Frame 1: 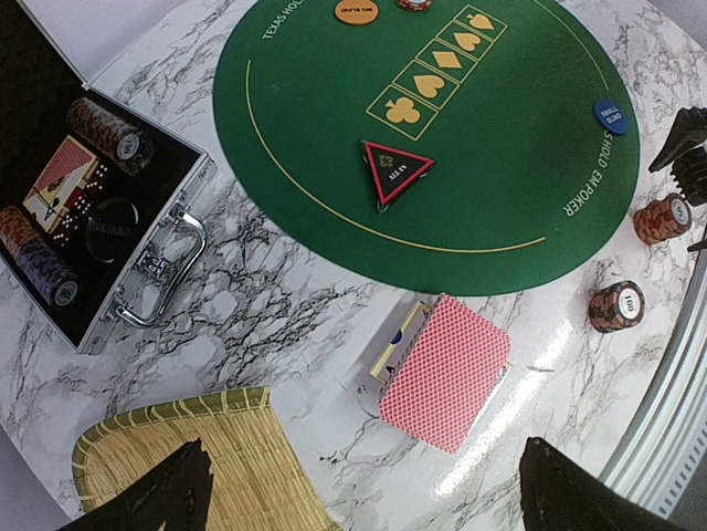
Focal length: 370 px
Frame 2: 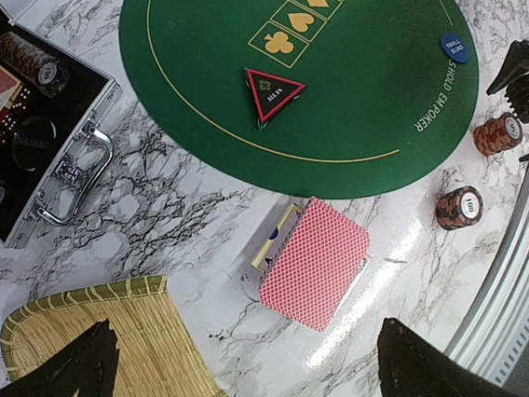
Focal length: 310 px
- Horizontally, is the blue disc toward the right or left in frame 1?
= right
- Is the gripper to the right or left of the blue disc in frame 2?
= left
